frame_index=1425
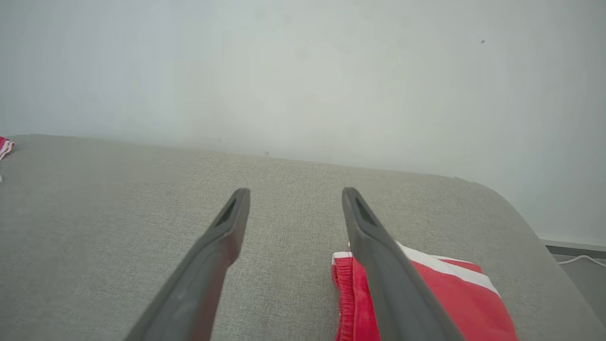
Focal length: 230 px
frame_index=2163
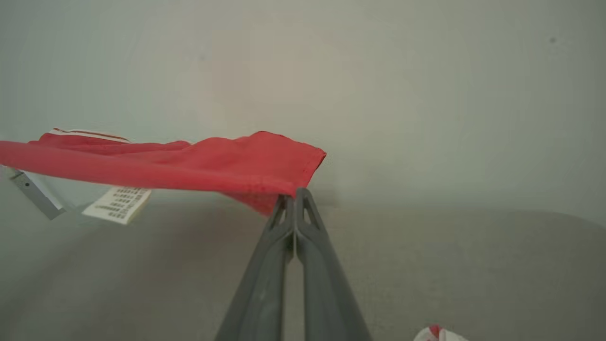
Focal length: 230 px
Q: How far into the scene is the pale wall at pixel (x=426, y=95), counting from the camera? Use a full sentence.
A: Looking through the camera, the pale wall at pixel (x=426, y=95) is about 36.5 cm away.
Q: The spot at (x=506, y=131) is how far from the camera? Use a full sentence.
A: The estimated depth of the spot at (x=506, y=131) from the camera is 36.1 cm.
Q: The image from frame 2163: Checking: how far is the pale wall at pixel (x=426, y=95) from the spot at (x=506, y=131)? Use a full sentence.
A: As the crow flies, the pale wall at pixel (x=426, y=95) to the spot at (x=506, y=131) is 14.2 cm.
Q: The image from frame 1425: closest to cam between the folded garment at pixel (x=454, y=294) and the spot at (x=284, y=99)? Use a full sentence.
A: The folded garment at pixel (x=454, y=294) and the spot at (x=284, y=99) differ in depth, and the closer of them is the folded garment at pixel (x=454, y=294).
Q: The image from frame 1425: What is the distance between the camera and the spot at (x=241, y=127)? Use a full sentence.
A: The distance from the camera to the spot at (x=241, y=127) is 54.7 cm.
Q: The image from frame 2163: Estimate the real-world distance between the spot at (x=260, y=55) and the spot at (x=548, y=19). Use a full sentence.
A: Between the spot at (x=260, y=55) and the spot at (x=548, y=19), the distance is 41.4 cm.
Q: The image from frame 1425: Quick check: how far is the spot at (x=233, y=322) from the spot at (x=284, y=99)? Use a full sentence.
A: The spot at (x=233, y=322) and the spot at (x=284, y=99) sit about 41.2 cm from each other.
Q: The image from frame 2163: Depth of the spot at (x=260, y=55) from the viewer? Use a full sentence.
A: The spot at (x=260, y=55) appears at a camera distance of 40.0 cm.
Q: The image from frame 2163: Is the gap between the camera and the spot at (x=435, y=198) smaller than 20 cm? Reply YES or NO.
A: NO.
